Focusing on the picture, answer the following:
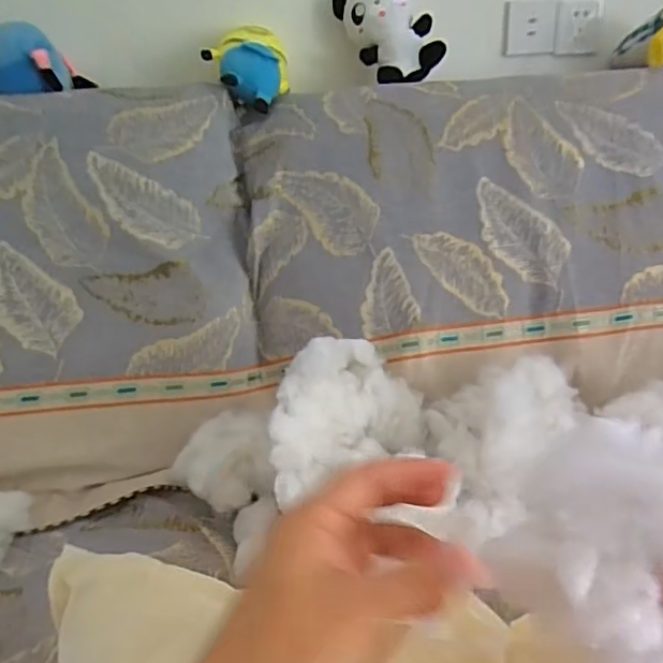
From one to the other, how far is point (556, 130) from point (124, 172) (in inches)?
25.12

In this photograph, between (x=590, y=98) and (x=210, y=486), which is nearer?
(x=210, y=486)

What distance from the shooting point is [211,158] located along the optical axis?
2.920 ft

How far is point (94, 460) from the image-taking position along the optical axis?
2.646 feet

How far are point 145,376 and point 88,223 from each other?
9.23 inches

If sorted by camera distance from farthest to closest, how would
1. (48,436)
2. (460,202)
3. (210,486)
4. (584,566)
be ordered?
(460,202)
(48,436)
(210,486)
(584,566)

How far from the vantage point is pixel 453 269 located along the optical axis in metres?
0.845

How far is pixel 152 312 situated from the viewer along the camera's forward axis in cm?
83.8

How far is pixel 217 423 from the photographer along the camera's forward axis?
0.763m

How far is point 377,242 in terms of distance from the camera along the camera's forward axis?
852mm

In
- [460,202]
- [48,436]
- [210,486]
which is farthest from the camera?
[460,202]

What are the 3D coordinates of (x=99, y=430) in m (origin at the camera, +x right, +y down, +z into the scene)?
(-0.311, 0.133, 0.799)

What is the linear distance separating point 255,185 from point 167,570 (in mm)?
627

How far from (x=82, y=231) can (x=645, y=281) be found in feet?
2.662

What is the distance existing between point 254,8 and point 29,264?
593mm

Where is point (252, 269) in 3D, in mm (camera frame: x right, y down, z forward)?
(-117, -92, 889)

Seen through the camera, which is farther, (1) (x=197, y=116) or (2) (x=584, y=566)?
(1) (x=197, y=116)

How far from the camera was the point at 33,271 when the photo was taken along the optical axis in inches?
33.18

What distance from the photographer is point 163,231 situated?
0.853 meters

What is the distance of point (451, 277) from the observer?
2.769 ft

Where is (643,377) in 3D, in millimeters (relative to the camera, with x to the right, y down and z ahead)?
(442, 65, 847)

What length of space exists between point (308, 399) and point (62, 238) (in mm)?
469

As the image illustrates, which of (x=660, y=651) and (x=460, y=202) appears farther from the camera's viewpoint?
(x=460, y=202)
